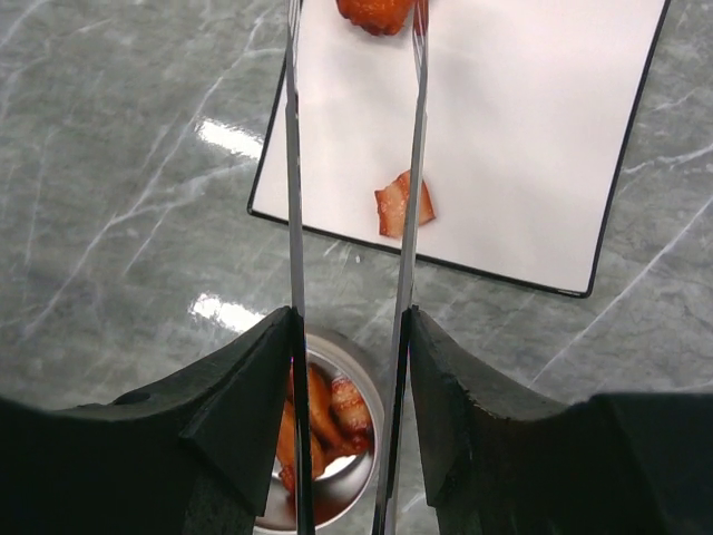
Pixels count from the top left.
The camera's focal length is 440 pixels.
**Question:** From the tips of the fingers, how far is it to the food at x=392, y=200?
(A) 8.2 centimeters (B) 13.1 centimeters
**Answer:** (B) 13.1 centimeters

**Question:** Where is the white plate at x=533, y=88 left-right relative to the gripper fingers, and how far?
(A) right: 10.6 centimeters (B) left: 10.6 centimeters
**Answer:** (A) right: 10.6 centimeters

**Question:** How much farther forward along the gripper's pointing direction is the white plate at x=533, y=88 than the fingertips?
(A) 9.7 centimeters (B) 53.6 centimeters (C) 17.2 centimeters (D) 30.3 centimeters
**Answer:** (C) 17.2 centimeters

